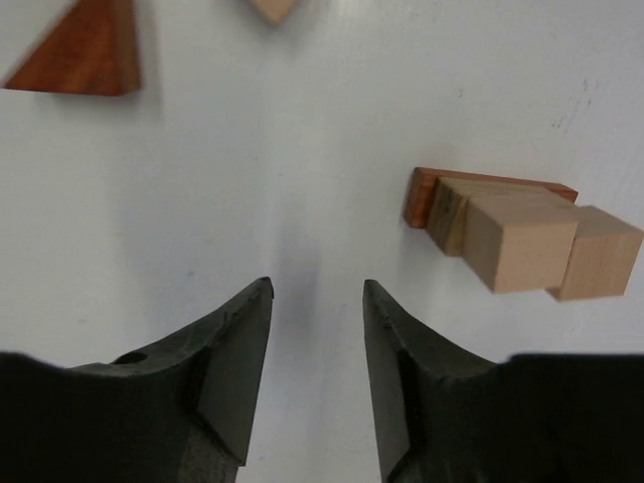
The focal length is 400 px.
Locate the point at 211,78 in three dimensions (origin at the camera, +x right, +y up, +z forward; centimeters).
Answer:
(-5.3, 7.2, 17.6)

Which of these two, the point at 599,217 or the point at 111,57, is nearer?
the point at 111,57

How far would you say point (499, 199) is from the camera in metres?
0.166

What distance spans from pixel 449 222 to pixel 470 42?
3.36 inches

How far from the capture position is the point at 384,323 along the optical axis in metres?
0.098

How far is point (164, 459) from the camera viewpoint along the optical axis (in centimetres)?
6.2

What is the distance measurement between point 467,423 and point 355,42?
172 mm

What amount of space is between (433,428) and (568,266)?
0.422ft

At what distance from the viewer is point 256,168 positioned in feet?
0.645

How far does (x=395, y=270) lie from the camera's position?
0.233 m

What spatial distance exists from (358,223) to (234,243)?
68 mm

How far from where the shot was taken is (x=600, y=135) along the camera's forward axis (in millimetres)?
212

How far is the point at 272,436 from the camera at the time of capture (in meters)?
0.283

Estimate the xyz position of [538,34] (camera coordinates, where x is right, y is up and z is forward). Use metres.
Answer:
(0.099, 0.097, 0.185)

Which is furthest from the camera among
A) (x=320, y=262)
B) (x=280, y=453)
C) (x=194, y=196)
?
(x=280, y=453)

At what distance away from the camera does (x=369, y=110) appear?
19.1 centimetres

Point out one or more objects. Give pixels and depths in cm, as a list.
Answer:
- wedge (86, 50): 14.0 cm

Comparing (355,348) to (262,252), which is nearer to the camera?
(262,252)
